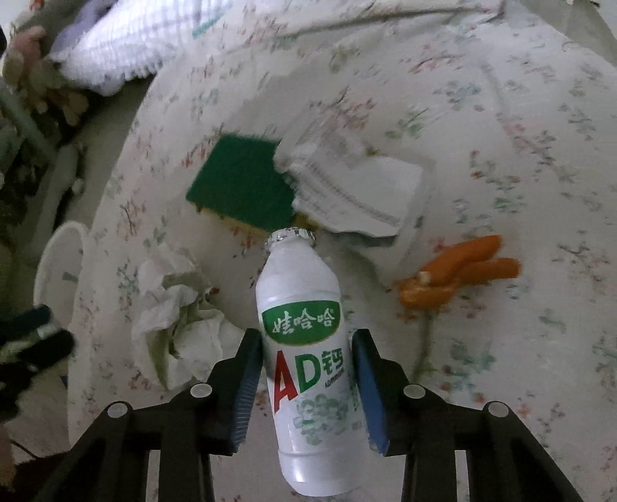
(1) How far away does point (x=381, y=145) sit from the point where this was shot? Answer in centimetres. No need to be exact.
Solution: 16 centimetres
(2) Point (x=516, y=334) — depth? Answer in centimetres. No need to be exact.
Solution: 11 centimetres
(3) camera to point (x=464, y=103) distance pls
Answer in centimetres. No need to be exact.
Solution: 15 centimetres
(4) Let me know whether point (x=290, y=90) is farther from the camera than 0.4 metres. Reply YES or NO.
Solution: NO
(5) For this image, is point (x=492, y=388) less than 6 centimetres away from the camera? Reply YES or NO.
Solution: NO
